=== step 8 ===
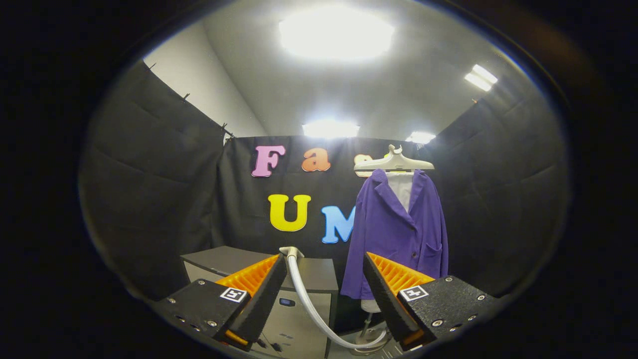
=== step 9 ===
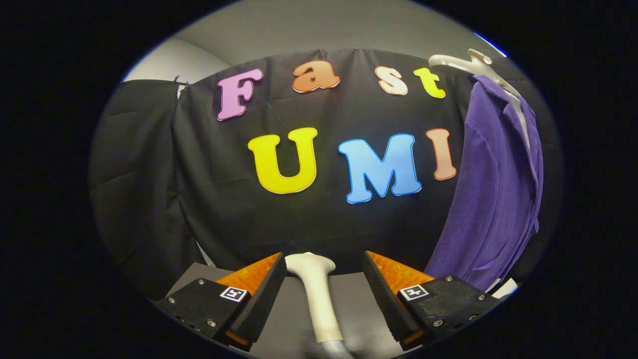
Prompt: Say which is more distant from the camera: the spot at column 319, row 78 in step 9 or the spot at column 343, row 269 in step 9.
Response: spot at column 343, row 269 in step 9

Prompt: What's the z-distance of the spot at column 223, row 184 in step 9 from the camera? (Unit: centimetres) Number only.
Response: 63.9

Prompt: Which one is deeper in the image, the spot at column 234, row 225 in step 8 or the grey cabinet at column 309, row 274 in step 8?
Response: spot at column 234, row 225 in step 8

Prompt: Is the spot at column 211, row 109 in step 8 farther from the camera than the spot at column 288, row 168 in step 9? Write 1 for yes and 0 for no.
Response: 1

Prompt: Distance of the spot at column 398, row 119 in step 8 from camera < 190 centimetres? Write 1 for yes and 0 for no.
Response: 0

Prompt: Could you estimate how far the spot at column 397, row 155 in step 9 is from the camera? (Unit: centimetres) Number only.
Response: 66.1

